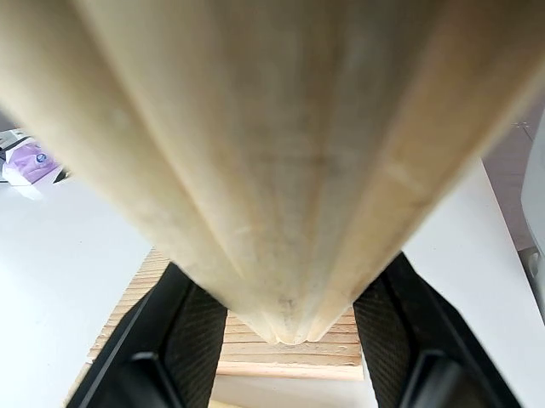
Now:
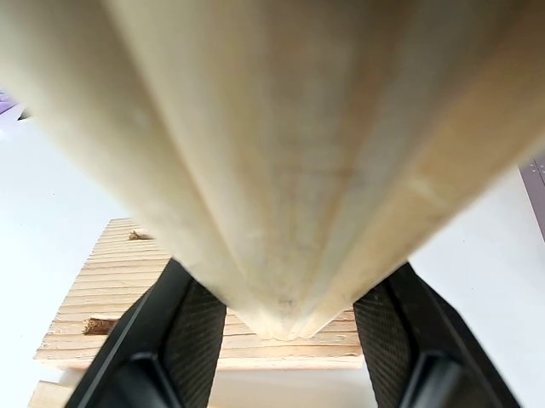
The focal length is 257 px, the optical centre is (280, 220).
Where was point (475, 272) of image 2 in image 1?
[446, 281]
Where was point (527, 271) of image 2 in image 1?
[498, 274]
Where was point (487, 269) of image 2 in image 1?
[457, 277]
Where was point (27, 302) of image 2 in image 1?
[74, 347]
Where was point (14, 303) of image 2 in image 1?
[64, 349]
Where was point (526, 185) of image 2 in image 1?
[497, 193]
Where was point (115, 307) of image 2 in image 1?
hidden
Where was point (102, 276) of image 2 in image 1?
hidden
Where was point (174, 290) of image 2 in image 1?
on the gripper
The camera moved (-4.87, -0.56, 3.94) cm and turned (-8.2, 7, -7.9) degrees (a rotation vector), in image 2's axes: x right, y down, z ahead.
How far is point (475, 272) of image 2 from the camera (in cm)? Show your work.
Same point in image 1: (446, 281)
Lens distortion: small
Corrected for the turn = (446, 281) rotated by (8.2, -7, 7.9) degrees = (394, 259)
Disparity in x = 394 - 475 = -81 px
Pixels from centre = 394 - 280 = 114 px
Depth = (focal length · move right - pixels from centre · move ahead) / disparity = (257 · (-4.87) - 114 · 3.94) / (-81) = (-1251.59 - 449.16) / (-81) = -1700.75 / (-81) = 21.0 cm
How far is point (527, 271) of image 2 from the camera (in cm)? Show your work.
Same point in image 1: (498, 274)
Lens distortion: small
Corrected for the turn = (498, 274) rotated by (8.2, -7, 7.9) degrees = (439, 258)
Disparity in x = 439 - 527 = -88 px
Pixels from centre = 439 - 280 = 159 px
Depth = (focal length · move right - pixels from centre · move ahead) / disparity = (257 · (-4.87) - 159 · 3.94) / (-88) = (-1251.59 - 626.46) / (-88) = -1878.05 / (-88) = 21.3 cm
